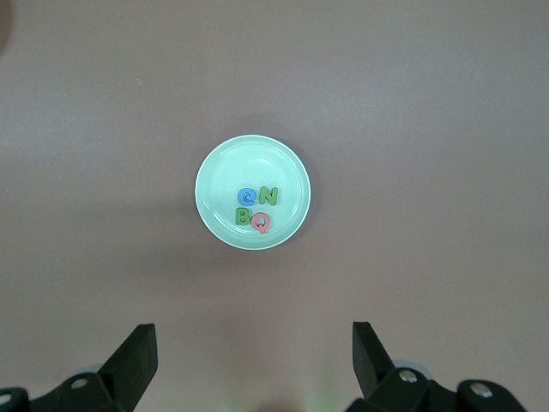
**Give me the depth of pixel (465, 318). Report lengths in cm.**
About 62.1 centimeters

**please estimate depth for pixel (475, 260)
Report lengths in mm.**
About 601 millimeters

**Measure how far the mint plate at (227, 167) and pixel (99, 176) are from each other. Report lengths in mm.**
About 235 millimeters

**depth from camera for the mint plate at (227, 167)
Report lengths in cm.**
About 58.4 centimeters

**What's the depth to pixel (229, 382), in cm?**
About 66.2 centimeters

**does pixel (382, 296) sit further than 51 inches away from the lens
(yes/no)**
No

